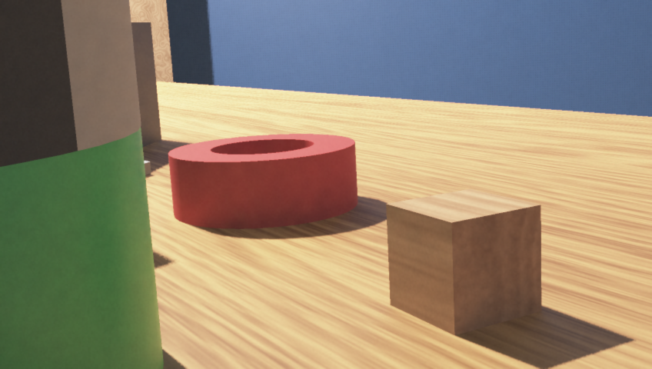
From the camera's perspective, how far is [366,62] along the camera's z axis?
2.82m

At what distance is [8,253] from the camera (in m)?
0.10

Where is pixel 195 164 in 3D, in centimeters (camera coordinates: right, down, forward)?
(-3.7, -0.6, 23.1)

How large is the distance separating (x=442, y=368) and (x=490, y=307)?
0.068 feet

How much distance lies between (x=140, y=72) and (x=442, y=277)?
0.30 meters

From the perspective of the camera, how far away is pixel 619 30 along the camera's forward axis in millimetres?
2759

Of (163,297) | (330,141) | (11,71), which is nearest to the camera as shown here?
(11,71)

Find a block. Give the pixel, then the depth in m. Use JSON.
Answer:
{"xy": [464, 259], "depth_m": 0.141}

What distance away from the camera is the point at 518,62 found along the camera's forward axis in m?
2.79

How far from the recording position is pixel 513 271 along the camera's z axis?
147 millimetres

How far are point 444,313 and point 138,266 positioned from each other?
55 millimetres

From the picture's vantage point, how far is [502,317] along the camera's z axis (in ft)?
0.48

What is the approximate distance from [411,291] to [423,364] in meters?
0.02

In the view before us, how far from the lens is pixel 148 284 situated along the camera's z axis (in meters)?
0.12

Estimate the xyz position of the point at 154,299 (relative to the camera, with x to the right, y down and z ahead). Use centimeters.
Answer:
(-2.7, 1.8, 13.0)

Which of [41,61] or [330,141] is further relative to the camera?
[330,141]

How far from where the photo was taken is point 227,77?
9.340ft

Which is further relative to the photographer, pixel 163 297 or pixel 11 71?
pixel 163 297
